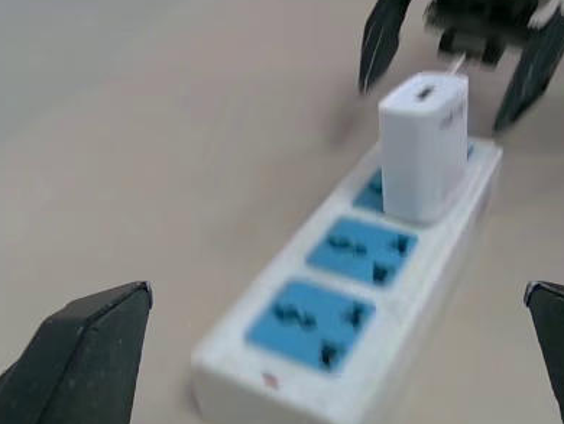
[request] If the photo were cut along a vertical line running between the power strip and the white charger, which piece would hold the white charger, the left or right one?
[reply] right
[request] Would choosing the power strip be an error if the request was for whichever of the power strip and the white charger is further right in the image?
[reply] yes
